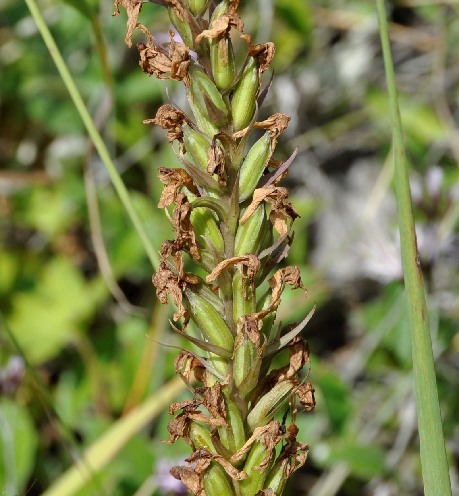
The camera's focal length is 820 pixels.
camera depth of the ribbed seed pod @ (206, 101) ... 12.8 cm
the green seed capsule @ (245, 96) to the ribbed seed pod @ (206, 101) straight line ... 0.7 cm
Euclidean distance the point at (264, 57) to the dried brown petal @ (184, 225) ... 3.1 cm
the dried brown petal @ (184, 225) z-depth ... 13.3 cm
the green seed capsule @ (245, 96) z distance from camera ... 13.1 cm
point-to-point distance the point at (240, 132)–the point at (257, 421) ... 4.7 cm
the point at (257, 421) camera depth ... 13.5 cm
